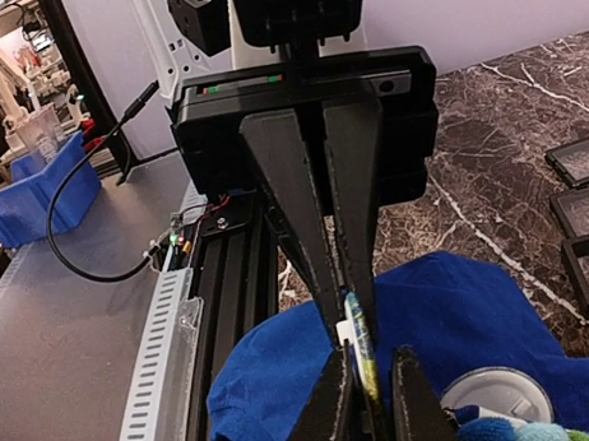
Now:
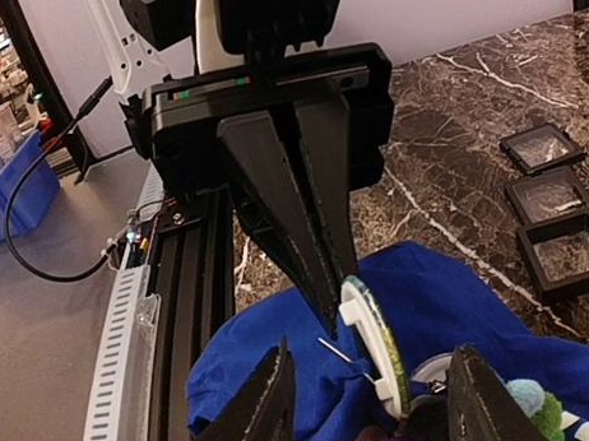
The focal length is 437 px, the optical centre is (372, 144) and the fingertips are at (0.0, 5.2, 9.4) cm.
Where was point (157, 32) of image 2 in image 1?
[208, 38]
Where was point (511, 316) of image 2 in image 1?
[547, 335]
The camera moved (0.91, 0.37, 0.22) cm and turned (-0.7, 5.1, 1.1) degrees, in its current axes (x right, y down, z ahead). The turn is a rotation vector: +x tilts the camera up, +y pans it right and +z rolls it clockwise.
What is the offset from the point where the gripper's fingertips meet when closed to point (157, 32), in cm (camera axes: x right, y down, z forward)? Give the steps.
Match in image 1: (208, 38)
Lens distortion: too large to triangulate
Estimated depth ≈ 24.1 cm
Right of the camera ≈ -13.3 cm
Down from the camera ≈ -6.9 cm
From the fingertips = (right, down, depth) - fingertips = (-13.3, -6.9, 24.1) - (0.0, 5.2, 9.4) = (-13.3, -12.1, 14.7) cm
If I closed now, would that point be between the fingertips? no
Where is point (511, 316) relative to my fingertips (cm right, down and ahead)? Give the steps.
Match in image 1: (547, 335)
Lens distortion: too large to triangulate
Estimated depth ≈ 24.8 cm
Right of the camera ≈ 8.7 cm
Down from the camera ≈ 10.7 cm
From the fingertips = (right, down, depth) - fingertips = (8.7, 10.7, 24.8) - (0.0, 5.2, 9.4) = (8.7, 5.5, 15.4) cm
If I closed now, would that point be between the fingertips? no
